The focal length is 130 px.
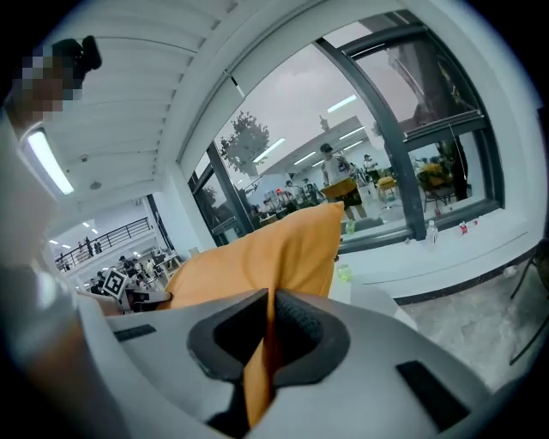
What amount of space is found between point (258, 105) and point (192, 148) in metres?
1.091

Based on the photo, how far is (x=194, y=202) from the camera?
1944mm

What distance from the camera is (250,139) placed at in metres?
1.354

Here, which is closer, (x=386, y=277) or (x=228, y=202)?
(x=386, y=277)

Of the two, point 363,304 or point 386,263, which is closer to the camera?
point 363,304

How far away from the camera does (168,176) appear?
5.821 ft

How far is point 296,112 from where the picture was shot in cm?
98.8

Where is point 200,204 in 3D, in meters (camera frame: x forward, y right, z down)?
(2.025, -1.263, -0.328)

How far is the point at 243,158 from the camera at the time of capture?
1.523 m

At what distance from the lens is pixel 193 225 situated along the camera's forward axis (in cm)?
187.1

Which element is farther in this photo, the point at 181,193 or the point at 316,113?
the point at 181,193

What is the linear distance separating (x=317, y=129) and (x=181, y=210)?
2214 millimetres

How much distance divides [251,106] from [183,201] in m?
1.677

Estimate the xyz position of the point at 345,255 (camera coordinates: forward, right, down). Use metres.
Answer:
(1.008, 0.603, 0.275)

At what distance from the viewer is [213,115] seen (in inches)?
44.47

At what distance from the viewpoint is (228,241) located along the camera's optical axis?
219.3cm

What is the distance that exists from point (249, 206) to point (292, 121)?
1.091m
